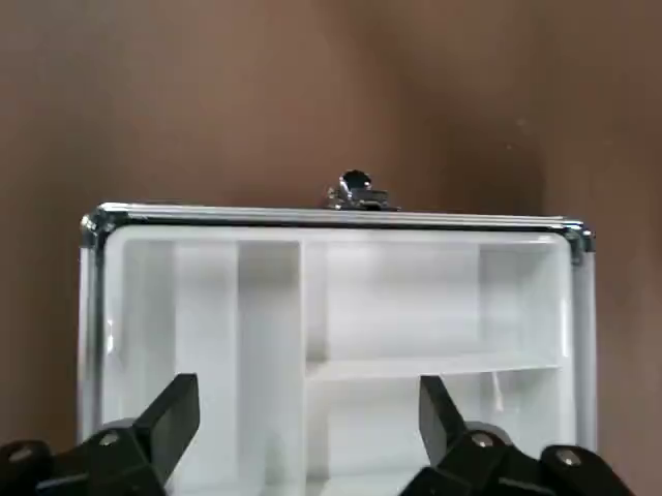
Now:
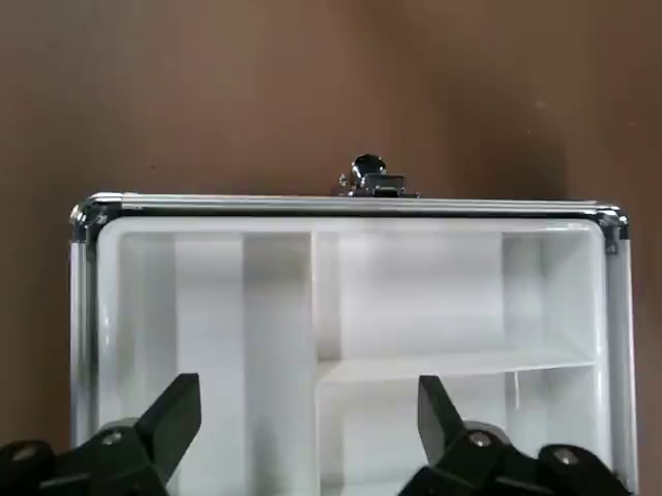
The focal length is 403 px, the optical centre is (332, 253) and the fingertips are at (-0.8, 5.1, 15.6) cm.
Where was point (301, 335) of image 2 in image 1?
[291, 336]
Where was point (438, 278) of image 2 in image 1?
[419, 285]
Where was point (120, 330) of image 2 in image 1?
[124, 330]
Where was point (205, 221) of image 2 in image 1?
[203, 230]
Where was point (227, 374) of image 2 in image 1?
[221, 373]
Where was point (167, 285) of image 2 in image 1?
[166, 289]
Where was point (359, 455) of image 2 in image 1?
[345, 450]
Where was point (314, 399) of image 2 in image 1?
[303, 397]
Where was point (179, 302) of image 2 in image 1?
[178, 304]
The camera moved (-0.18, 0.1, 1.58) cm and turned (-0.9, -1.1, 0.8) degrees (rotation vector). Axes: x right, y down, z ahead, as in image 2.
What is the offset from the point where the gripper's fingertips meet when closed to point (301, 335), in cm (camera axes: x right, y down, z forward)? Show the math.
In image 1: (291, 336)
Lens distortion: small
Without the rotation = (291, 336) rotated by (0.9, 1.1, -0.8) degrees = (300, 330)
Disparity in y = 330 - 335 = -5 px, too small to triangulate
Estimated depth: about 20.3 cm
Right of the camera = (x - centre x) * depth / focal length = (301 - 332) * 20.3 / 403 = -1.6 cm
Down from the camera = (y - centre y) * depth / focal length = (335 - 253) * 20.3 / 403 = 4.1 cm
Offset = (right, down, depth) - fingertips = (-1.6, 4.1, 20.3) - (-0.8, 5.1, 15.6) = (-0.8, -1.0, 4.7) cm
Between the fingers? no
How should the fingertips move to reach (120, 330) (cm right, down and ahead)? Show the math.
In image 1: (124, 330)
Lens distortion: small
Without the rotation = (124, 330) rotated by (0.9, 1.1, -0.8) degrees = (135, 326)
Disparity in x = 135 - 120 = 15 px
Pixels from centre = 135 - 332 = -197 px
Depth = (focal length * move right - pixels from centre * move ahead) / disparity = (403 * (-0.18) - (-197) * 1.58) / 15 = (-72.54 - (-311.26)) / 15 = 238.72 / 15 = 15.9 cm
Right of the camera = (x - centre x) * depth / focal length = (120 - 332) * 15.9 / 403 = -8.4 cm
Down from the camera = (y - centre y) * depth / focal length = (330 - 253) * 15.9 / 403 = 3.0 cm
Offset = (right, down, depth) - fingertips = (-8.4, 3.0, 15.9) - (-0.8, 5.1, 15.6) = (-7.6, -2.1, 0.3) cm
Between the fingers? no
